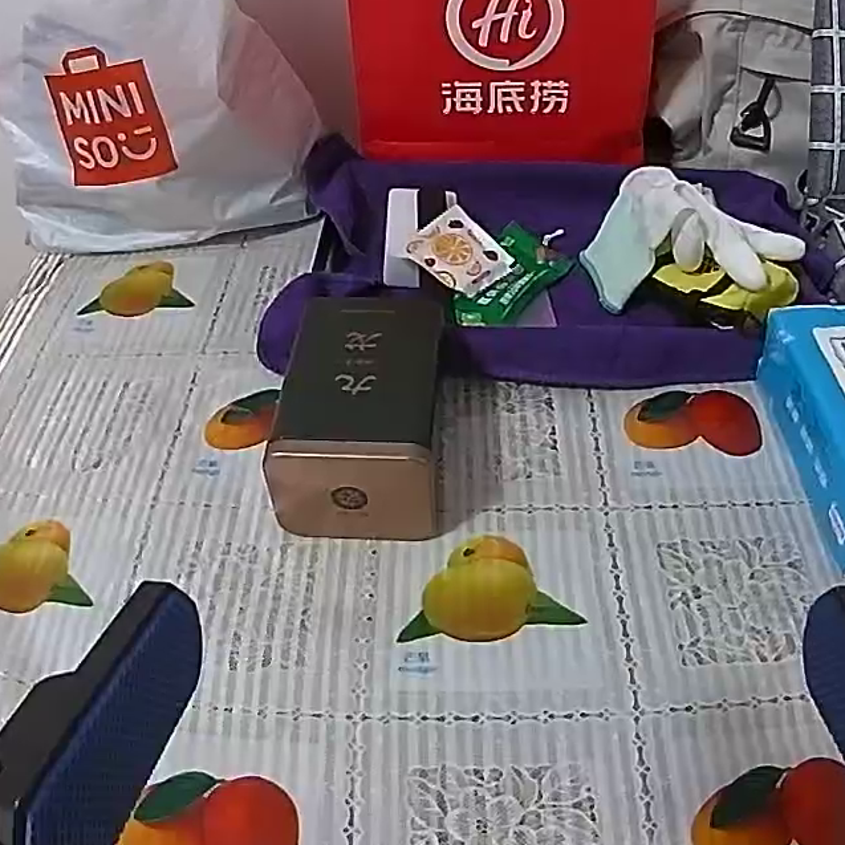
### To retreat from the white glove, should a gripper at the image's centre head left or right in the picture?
Left.

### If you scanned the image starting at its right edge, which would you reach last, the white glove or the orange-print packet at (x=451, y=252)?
The orange-print packet.

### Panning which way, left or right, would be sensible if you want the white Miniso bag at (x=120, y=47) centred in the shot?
Left.

